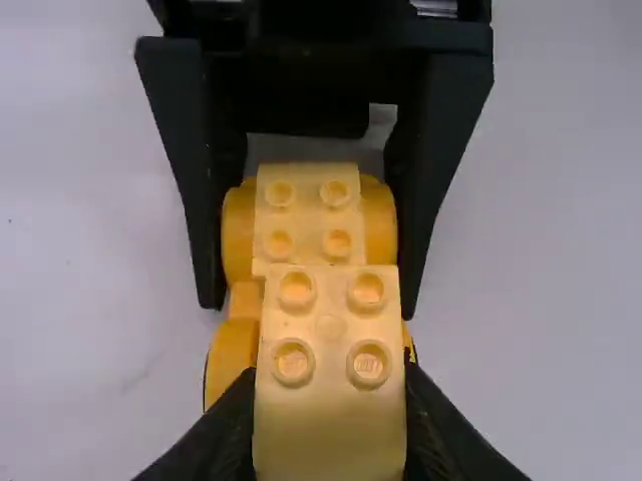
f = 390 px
Operator: How far away is the raised yellow brick located at (x=330, y=422) from the hand's fingertips?
Robot: 1.6 cm
